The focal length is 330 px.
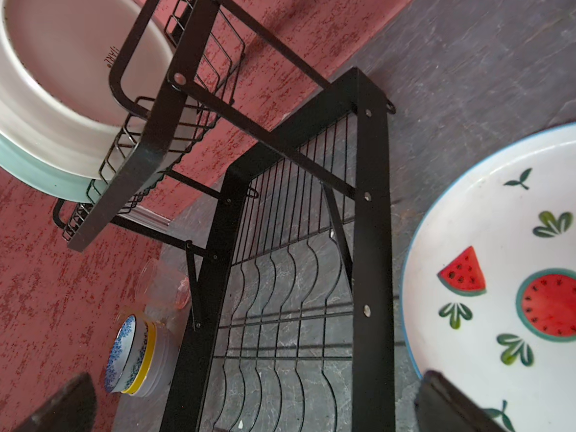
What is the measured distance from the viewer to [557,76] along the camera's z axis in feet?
0.915

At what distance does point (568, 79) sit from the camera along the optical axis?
0.272 metres

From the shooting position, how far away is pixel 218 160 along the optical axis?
30.85 inches

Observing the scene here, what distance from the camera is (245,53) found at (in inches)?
21.72

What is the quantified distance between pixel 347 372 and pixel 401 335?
0.061 m

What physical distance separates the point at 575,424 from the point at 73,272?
3.070 ft

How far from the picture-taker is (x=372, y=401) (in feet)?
0.777

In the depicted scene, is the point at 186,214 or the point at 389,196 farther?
the point at 186,214

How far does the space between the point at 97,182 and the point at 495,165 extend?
1.036 feet

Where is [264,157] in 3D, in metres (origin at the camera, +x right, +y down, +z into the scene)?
(-0.041, -0.088, 0.525)

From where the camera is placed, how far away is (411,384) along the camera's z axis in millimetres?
273

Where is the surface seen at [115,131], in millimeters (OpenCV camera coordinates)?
(-130, -60, 234)

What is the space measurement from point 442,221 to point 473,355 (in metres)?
0.097

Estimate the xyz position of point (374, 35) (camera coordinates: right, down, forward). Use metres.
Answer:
(0.124, -0.251, 0.500)

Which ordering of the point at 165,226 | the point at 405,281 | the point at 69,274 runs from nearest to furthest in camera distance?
the point at 405,281, the point at 69,274, the point at 165,226

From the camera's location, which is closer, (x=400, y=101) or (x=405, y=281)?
(x=405, y=281)

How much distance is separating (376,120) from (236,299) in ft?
0.953

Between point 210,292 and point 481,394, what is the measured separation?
34.2 centimetres

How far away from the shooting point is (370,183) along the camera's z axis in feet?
1.024

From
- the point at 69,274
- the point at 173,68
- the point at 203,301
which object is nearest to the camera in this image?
the point at 173,68

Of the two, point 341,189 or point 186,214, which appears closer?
point 341,189

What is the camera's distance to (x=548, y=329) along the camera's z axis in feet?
0.721

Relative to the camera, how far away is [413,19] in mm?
439
